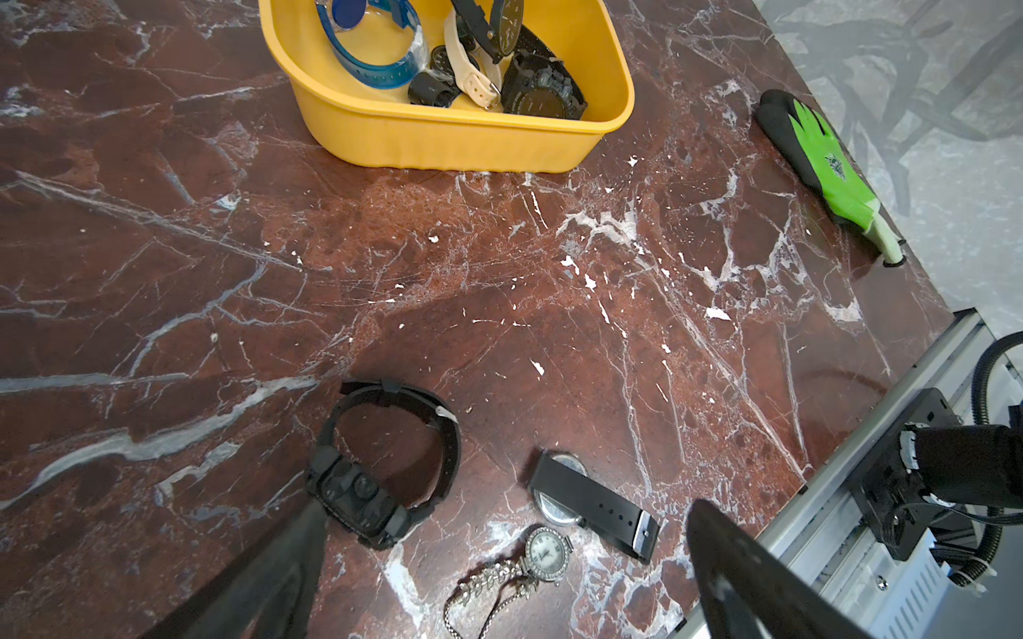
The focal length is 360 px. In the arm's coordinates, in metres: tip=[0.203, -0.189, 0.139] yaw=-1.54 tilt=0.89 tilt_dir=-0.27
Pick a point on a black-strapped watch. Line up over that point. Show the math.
Black-strapped watch: at (353, 498)
Going straight down, the gripper lands at: (440, 492)
Offset right in the image ≈ -0.041 m
Offset up in the image ≈ -0.001 m
Image right, in the arm's axes = (cos(yaw), sin(yaw)) = (cos(-1.54), sin(-1.54)) = (0.031, -1.000)
Image up, in the arm's axes = (-sin(yaw), cos(yaw)) = (1.000, 0.031)
Move = offset right × image right + offset up × image up = -0.041 × (0.031, -1.000) + (-0.001) × (1.000, 0.031) = (-0.002, 0.041) m
Goal = tip + move = (0.203, -0.189) + (-0.002, 0.041) = (0.201, -0.148) m
Length of the move = √((-0.002)² + 0.041²) = 0.041 m
Lined up before moving (within 0.02 m)? 0.041 ≥ 0.02, so no
